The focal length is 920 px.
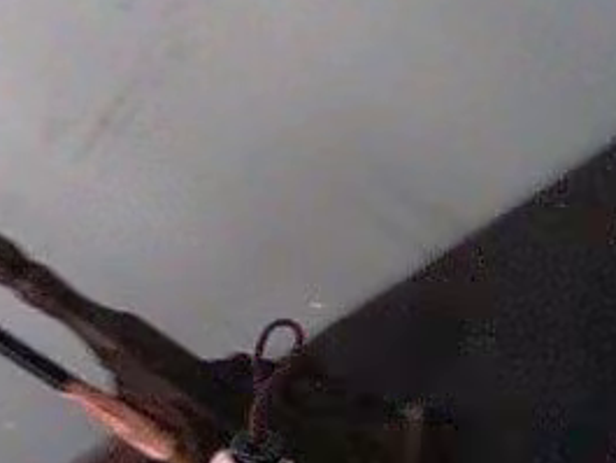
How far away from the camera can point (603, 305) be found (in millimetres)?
324

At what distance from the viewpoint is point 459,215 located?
0.427 m

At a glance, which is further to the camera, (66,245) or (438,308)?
(66,245)

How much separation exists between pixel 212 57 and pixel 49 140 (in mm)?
107

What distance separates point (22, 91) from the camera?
0.426 metres

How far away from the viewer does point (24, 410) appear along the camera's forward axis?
636 millimetres

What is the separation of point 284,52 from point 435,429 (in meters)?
0.162

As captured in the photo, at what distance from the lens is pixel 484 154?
0.401m

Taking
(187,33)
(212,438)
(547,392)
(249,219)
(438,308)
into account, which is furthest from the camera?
(249,219)

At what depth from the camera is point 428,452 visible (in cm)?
32.8

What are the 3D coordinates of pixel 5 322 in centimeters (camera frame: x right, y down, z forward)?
(-19.1, 5.7, 56.2)

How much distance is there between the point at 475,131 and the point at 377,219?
0.229 feet

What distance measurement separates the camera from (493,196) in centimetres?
41.6

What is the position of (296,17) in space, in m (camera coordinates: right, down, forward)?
(-0.005, -0.087, 0.370)

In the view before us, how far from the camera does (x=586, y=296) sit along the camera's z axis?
334 mm

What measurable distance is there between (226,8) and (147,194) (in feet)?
0.400

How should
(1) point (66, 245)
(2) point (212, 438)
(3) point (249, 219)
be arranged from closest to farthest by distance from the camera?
(2) point (212, 438), (3) point (249, 219), (1) point (66, 245)

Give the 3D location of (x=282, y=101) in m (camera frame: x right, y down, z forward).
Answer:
(-0.012, -0.057, 0.401)

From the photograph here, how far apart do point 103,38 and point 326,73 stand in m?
0.099

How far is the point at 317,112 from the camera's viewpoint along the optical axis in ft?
1.319

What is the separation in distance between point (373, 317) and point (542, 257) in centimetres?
11.5

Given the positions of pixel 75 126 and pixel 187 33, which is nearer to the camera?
pixel 187 33
